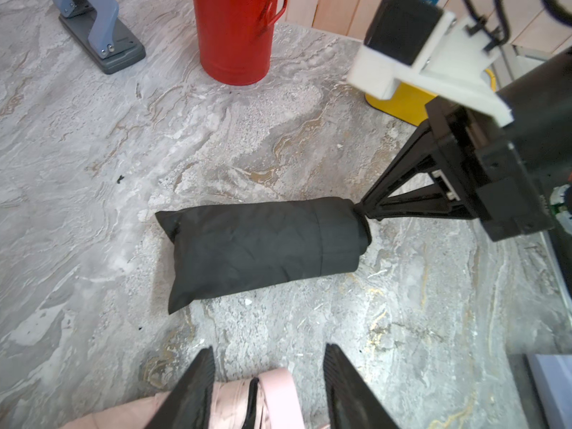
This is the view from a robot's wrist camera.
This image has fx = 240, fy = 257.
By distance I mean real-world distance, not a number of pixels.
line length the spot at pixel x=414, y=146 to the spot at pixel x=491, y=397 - 0.215 meters
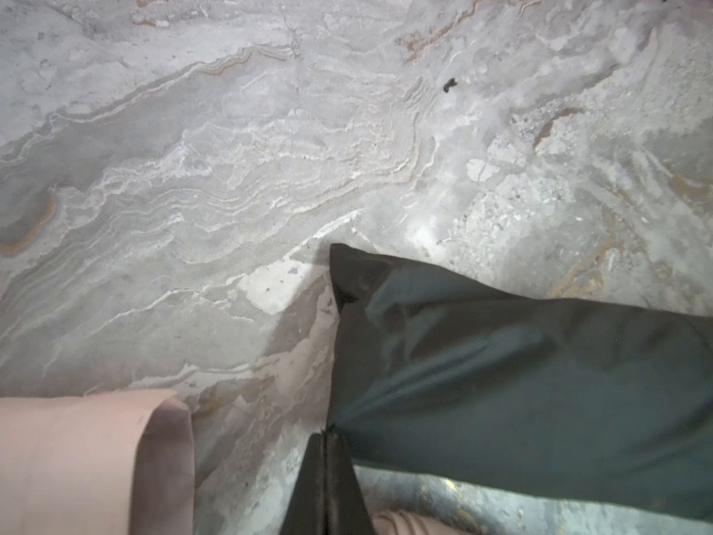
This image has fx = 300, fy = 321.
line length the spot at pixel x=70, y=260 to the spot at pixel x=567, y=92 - 0.252 meters
